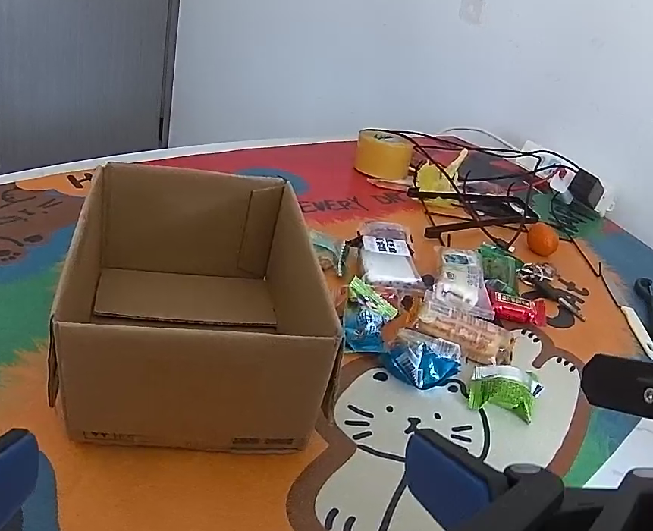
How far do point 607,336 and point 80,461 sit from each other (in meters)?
0.510

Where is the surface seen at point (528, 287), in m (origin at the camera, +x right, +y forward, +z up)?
(0.223, 0.590, -0.022)

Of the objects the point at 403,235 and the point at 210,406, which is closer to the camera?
the point at 210,406

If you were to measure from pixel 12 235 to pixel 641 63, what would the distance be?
3.034 feet

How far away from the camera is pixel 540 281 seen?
1.960 ft

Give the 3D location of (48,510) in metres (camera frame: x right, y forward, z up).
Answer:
(-0.147, 0.258, -0.133)

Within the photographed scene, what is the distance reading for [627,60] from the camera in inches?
31.39

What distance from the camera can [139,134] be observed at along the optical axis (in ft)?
6.957

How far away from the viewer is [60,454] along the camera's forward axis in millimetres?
292

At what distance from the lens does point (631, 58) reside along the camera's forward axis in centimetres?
79.0

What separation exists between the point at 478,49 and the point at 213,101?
3.575 feet

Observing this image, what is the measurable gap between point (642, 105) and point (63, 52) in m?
1.783

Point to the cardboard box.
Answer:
[196, 315]

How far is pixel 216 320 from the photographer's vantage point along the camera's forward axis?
0.420 m

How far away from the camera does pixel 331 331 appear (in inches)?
12.02

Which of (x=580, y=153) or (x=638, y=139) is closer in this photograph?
(x=638, y=139)

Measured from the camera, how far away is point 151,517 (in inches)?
10.77

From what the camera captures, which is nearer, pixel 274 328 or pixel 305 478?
pixel 305 478
